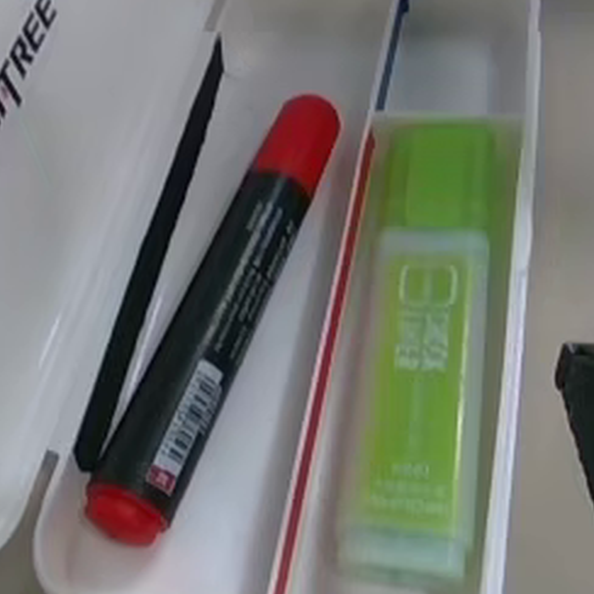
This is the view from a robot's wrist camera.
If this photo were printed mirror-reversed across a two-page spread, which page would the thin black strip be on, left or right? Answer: right
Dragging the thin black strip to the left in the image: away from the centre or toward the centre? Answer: away from the centre
